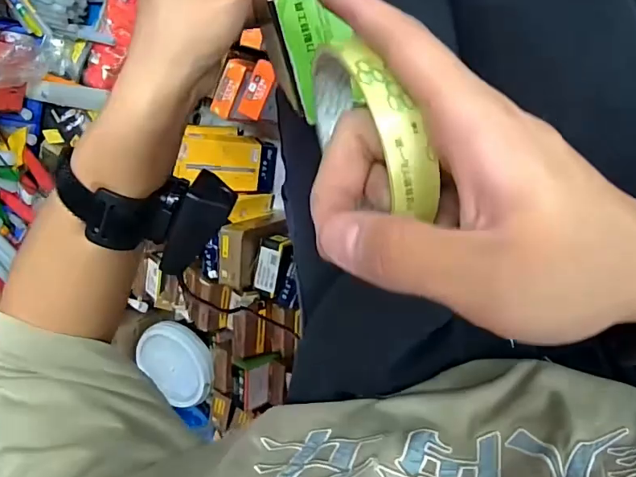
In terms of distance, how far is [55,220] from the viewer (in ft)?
0.861

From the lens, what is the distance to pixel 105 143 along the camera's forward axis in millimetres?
243

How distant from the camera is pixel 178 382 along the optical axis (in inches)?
37.11

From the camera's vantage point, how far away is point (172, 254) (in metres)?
0.308

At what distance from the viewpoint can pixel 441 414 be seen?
0.316 m

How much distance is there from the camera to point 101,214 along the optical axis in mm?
262

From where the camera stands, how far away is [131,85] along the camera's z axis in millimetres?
231

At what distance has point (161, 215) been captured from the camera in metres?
0.293

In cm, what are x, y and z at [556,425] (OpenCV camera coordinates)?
(14.7, 11.9, 26.7)

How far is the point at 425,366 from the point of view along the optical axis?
353mm
